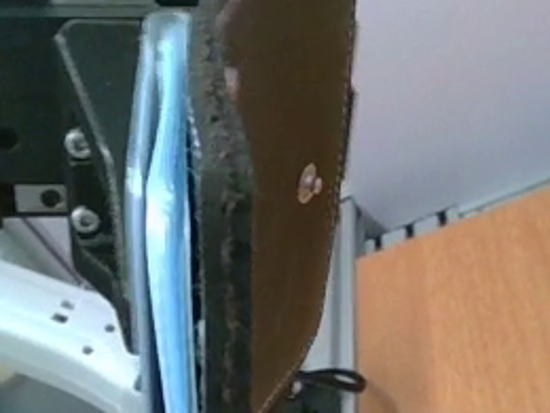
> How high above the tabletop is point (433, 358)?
0.0cm
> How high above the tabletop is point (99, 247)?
32.2cm
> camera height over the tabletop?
40.7cm
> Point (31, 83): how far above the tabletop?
35.8cm
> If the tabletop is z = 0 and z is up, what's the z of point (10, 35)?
37.0cm
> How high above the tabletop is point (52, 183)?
33.2cm
